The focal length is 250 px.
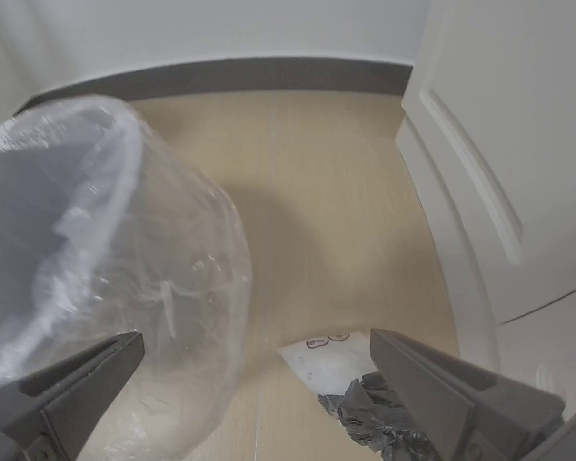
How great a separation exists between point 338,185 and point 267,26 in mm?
402

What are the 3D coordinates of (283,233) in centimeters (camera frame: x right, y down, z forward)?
(-0.6, 0.4, 37.1)

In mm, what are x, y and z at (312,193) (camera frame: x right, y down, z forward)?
(43, -62, 413)

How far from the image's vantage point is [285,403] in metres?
0.253

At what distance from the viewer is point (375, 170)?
449 millimetres

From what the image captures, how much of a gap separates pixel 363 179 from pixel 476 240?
22.0cm

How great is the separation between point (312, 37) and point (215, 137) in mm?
331

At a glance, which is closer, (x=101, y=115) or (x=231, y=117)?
(x=101, y=115)

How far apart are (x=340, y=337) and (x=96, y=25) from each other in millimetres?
817

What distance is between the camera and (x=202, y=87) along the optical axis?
1.847 ft

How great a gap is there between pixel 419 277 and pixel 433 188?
14.0cm

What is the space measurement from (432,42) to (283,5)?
1.081 ft

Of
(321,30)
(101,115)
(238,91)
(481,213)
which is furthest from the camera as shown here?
(238,91)

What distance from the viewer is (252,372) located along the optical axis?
0.270m

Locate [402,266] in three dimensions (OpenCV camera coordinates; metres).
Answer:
(0.168, 0.054, 0.350)

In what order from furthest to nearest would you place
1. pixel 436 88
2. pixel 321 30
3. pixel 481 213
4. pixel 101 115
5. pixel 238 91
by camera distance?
1. pixel 238 91
2. pixel 321 30
3. pixel 436 88
4. pixel 481 213
5. pixel 101 115

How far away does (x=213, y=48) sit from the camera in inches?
19.07

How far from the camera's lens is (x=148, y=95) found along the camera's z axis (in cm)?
56.1

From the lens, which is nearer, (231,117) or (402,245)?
(402,245)

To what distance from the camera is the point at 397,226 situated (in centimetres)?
38.6

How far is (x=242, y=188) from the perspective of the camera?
412mm

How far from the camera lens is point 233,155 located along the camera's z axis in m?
0.455

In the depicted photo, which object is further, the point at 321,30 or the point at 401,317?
the point at 321,30
